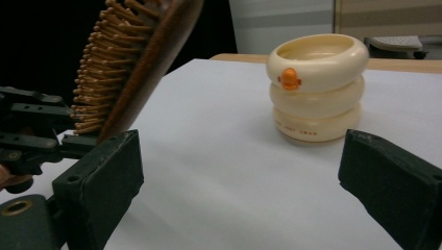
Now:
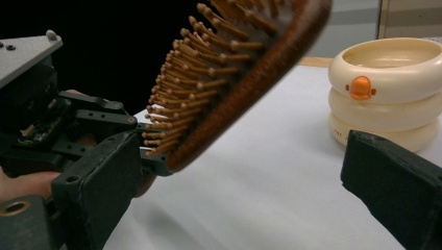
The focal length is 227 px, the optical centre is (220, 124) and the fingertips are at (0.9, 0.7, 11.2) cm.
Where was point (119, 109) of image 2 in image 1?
[58, 102]
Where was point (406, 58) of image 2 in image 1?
[331, 52]
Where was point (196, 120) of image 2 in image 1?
[111, 105]
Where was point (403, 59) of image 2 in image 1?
[330, 53]
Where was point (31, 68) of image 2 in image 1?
out of view
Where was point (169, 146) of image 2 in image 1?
[91, 129]
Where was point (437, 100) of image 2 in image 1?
[355, 87]
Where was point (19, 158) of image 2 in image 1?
out of view
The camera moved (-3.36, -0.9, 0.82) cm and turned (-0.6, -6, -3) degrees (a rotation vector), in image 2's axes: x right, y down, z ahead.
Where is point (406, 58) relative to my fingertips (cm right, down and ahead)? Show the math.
In image 1: (331, 52)
Lens distortion: small
With the camera's turn undone = (331, 52) rotated by (0.6, 6, 3) degrees = (367, 52)
Parallax in x = 367 - 406 = -39 px
Pixels from centre = 367 - 220 = 147 px
Depth = (focal length · move right - pixels from centre · move ahead) / parallax = (227 · (-3.36) - 147 · 0.82) / (-39) = (-762.72 - 120.54) / (-39) = -883.26 / (-39) = 22.6 cm
Right of the camera = (x - centre x) · depth / focal length = (406 - 220) · 22.6 / 227 = 18.5 cm
Down from the camera = (y - centre y) · depth / focal length = (58 - 124) · 22.6 / 227 = -6.6 cm
From the fingertips = (right, down, depth) - fingertips = (18.5, -6.6, 22.6) - (0.9, 0.7, 11.2) = (17.6, -7.3, 11.4) cm
Would closing now pinch that exact spot? no
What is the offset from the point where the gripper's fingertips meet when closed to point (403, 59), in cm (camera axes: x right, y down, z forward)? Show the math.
In image 1: (330, 53)
Lens distortion: small
With the camera's turn undone = (330, 53) rotated by (0.6, 6, 3) degrees = (365, 53)
Parallax in x = 365 - 403 = -38 px
Pixels from centre = 365 - 220 = 145 px
Depth = (focal length · move right - pixels from centre · move ahead) / parallax = (227 · (-3.36) - 145 · 0.82) / (-38) = (-762.72 - 118.9) / (-38) = -881.62 / (-38) = 23.2 cm
Right of the camera ≈ 18.9 cm
Down from the camera ≈ -6.7 cm
From the fingertips = (right, down, depth) - fingertips = (18.9, -6.7, 23.2) - (0.9, 0.7, 11.2) = (18.0, -7.4, 12.0) cm
Would closing now pinch that exact spot? no
